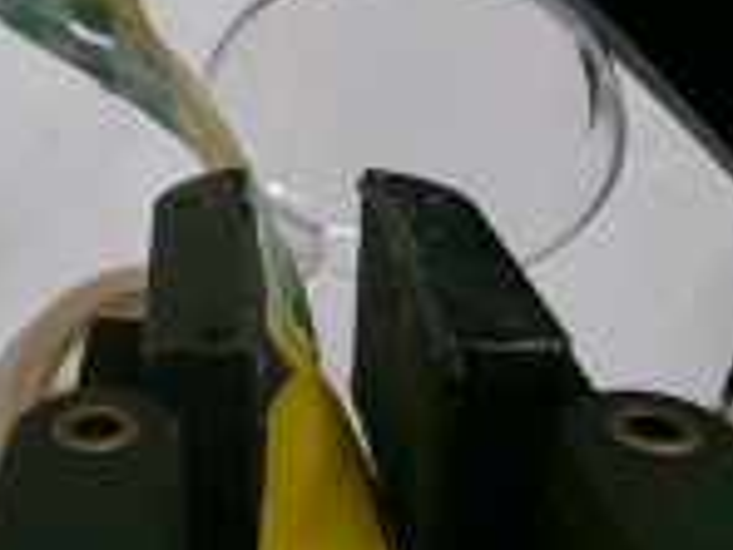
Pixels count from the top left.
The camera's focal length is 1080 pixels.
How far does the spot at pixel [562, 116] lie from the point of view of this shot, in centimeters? 21cm from the camera.
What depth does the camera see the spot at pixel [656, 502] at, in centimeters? The camera is 7cm from the spot at pixel [656, 502].
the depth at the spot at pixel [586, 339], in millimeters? The depth is 431mm.
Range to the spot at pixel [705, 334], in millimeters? Roughly 471mm from the viewpoint.
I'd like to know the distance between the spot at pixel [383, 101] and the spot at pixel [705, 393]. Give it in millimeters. About 289mm, straight-line.
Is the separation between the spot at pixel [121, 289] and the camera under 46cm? Yes.
